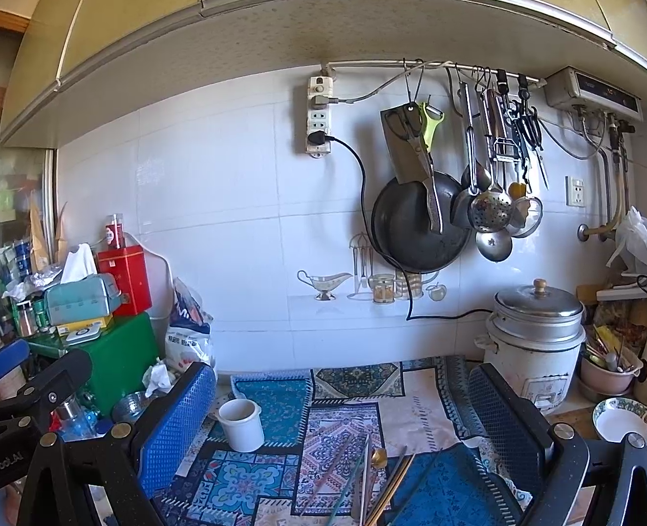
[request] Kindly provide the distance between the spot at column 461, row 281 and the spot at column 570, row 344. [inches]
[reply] 13.0
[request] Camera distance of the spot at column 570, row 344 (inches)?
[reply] 17.9
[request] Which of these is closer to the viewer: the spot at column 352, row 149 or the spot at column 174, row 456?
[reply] spot at column 174, row 456
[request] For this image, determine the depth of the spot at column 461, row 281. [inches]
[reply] 28.3
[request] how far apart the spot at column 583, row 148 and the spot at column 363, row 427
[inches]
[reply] 39.5
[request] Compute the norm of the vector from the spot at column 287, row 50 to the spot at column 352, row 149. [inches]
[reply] 11.3
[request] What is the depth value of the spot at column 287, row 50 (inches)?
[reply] 21.7
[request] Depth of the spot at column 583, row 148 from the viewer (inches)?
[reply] 23.6
